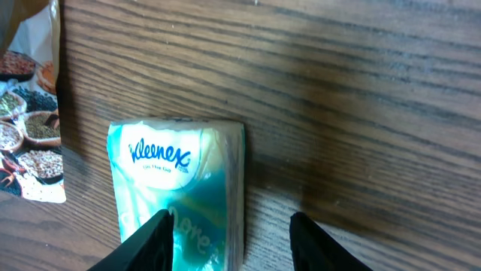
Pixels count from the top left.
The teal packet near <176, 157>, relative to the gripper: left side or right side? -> Left.
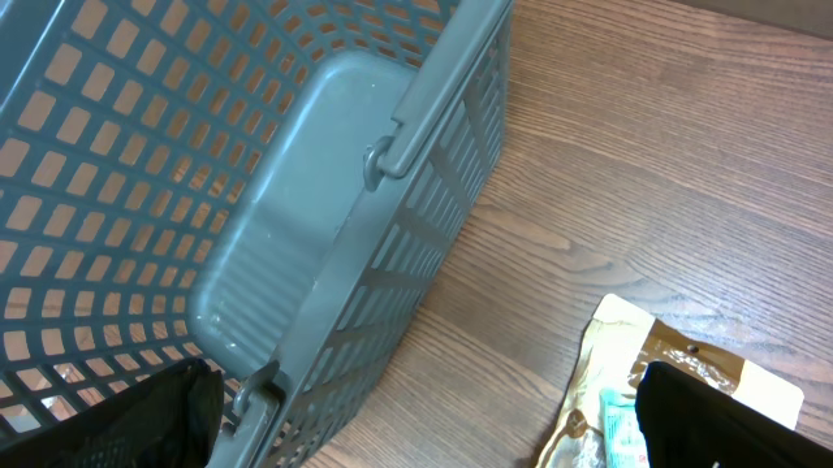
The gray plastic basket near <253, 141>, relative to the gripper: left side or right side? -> Left.
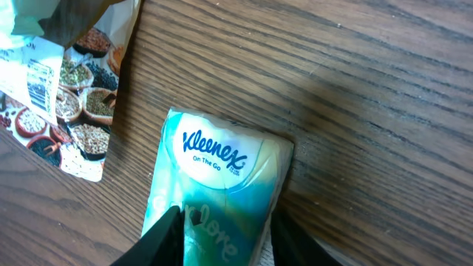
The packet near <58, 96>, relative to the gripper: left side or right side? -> Left.
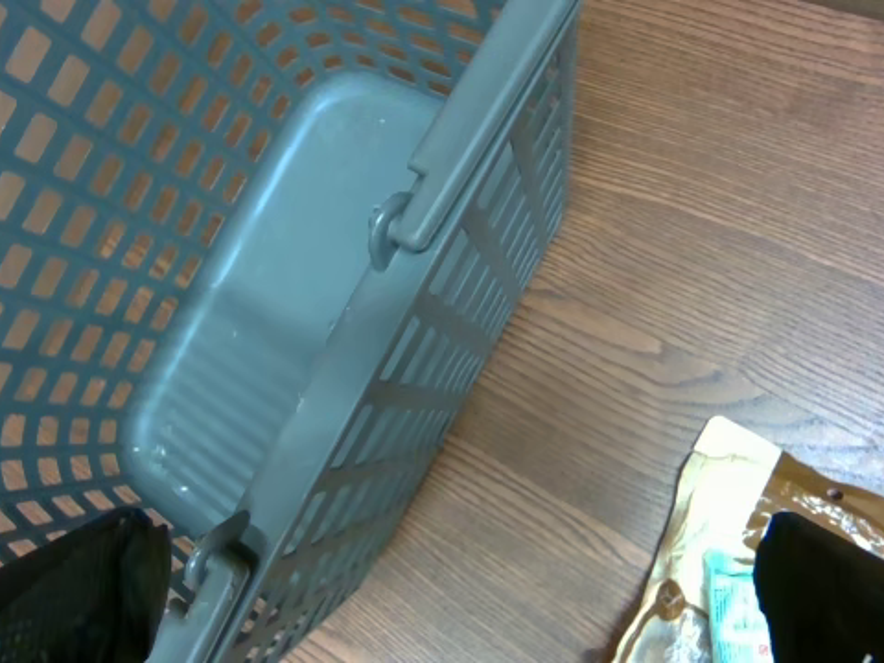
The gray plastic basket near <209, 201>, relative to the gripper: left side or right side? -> Left.
